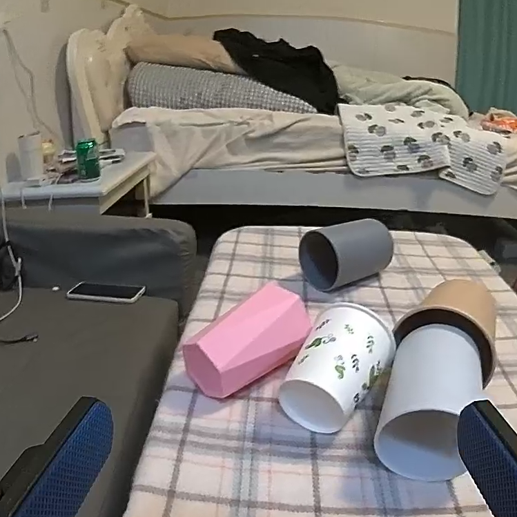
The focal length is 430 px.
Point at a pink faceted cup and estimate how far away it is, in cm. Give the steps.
Location: (244, 342)
Endpoints: (192, 382), (304, 303)
Apparent size = sqrt((304 - 192)^2 + (382 - 303)^2) = 137 px
Physical size ≈ 11.1 cm
Depth = focal length * physical size / apparent size = 430 * 11.1 / 137 = 34.8 cm
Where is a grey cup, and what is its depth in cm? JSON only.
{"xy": [345, 252], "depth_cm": 46.2}
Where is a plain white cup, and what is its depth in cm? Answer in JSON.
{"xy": [429, 404], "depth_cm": 23.1}
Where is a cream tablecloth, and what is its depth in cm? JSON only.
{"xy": [299, 499], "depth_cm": 24.4}
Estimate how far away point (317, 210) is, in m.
1.610
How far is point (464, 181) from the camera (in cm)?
150.5
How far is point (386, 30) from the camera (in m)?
2.564
